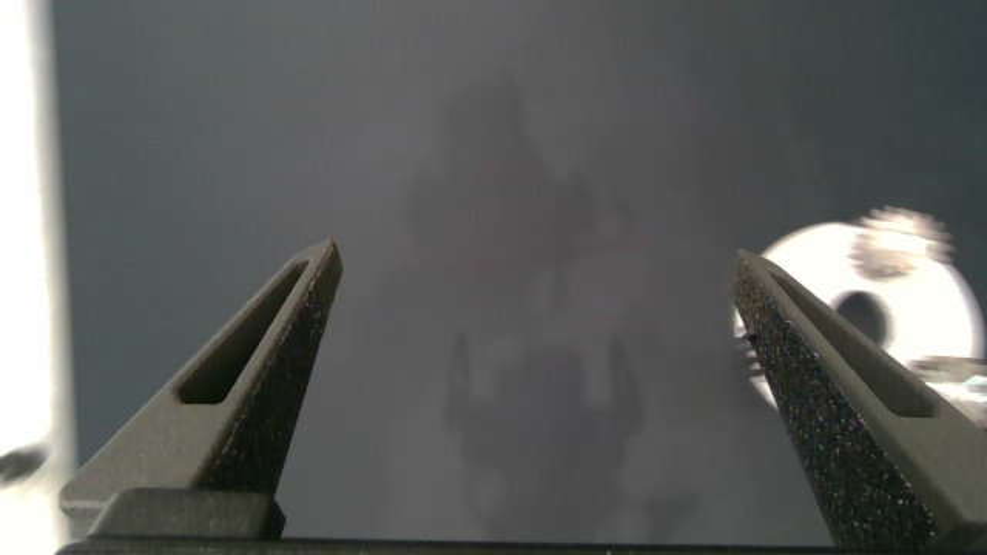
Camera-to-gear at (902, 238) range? Approx. 33.7 centimetres.
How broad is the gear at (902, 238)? Approx. 6.7 centimetres.
